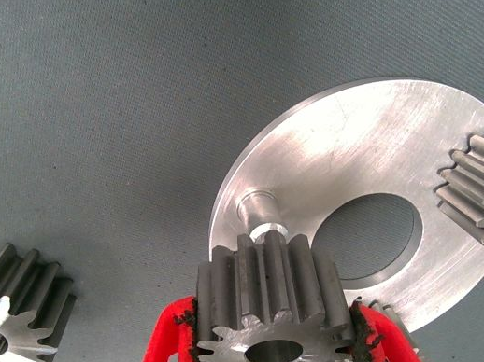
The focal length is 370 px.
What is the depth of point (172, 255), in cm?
16.0
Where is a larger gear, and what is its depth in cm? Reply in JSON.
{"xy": [274, 316], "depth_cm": 8.0}
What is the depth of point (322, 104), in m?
0.125
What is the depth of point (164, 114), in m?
0.128
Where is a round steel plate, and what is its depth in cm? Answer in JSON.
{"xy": [363, 137], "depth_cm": 13.3}
